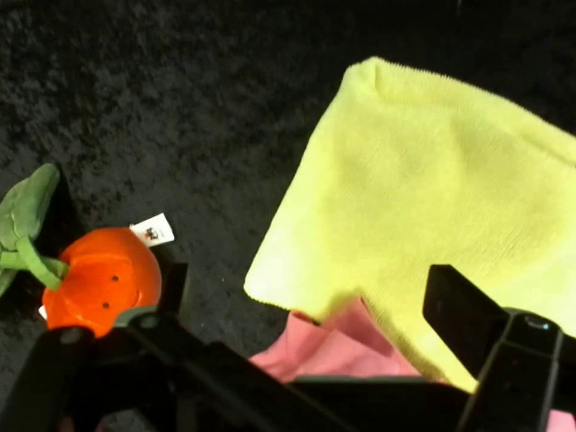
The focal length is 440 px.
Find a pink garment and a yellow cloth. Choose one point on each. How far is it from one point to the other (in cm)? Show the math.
Pink garment: at (342, 347), depth ≈ 27.5 cm
Yellow cloth: at (438, 182), depth ≈ 26.0 cm
Offset in the image plane ≈ 11.5 cm
Depth offset = 27.5 - 26.0 = 1.5 cm
Total distance = sqrt(offset in the image plane^2 + depth offset^2) = sqrt(11.5^2 + 1.5^2) = 11.6 cm
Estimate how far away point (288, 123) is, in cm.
29.0
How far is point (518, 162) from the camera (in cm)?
25.0
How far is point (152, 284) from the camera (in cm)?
28.1
